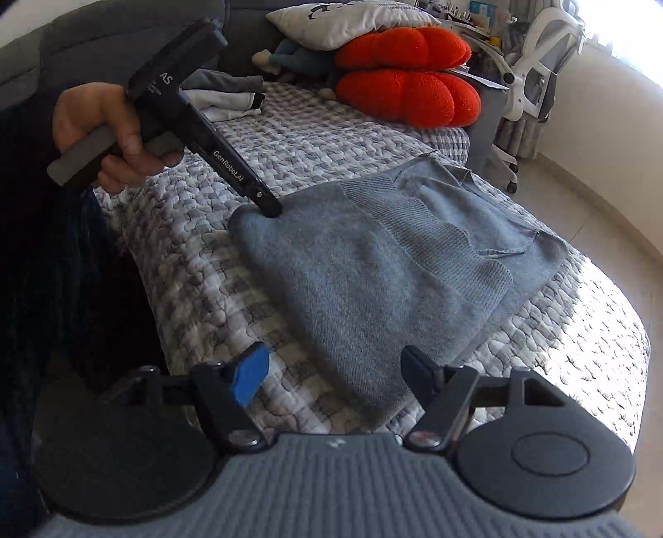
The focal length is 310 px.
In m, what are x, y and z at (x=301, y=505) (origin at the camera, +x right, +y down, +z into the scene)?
(-0.005, 0.037, 0.039)

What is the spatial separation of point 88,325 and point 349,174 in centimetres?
39.7

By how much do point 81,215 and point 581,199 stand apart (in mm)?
2368

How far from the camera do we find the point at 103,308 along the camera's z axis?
1.000 ft

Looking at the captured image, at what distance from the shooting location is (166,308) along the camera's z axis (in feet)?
0.813

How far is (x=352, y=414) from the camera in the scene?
18.4 centimetres

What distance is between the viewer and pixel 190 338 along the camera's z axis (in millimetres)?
222

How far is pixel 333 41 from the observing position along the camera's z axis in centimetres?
56.5

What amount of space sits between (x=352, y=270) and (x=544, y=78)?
1.458 metres

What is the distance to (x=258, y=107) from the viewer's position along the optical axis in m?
0.587

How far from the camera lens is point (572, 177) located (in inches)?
62.85

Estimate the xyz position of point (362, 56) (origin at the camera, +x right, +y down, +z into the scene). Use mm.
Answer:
(67, -516, 593)

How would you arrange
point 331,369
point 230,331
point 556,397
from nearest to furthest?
point 556,397 → point 331,369 → point 230,331

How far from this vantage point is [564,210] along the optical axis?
1.360 meters

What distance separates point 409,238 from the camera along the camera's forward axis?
0.276 metres

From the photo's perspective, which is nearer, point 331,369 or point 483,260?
point 331,369

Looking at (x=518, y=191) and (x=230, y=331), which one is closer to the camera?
(x=230, y=331)

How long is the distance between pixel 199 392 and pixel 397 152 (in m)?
0.501

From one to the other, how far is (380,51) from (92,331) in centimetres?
75.6

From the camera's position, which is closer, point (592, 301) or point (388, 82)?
point (592, 301)

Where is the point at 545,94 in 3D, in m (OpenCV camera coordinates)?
(0.967, -0.825, 0.981)

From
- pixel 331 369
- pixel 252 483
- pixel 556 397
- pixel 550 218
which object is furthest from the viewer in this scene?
pixel 550 218

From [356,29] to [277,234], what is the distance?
63.1 centimetres
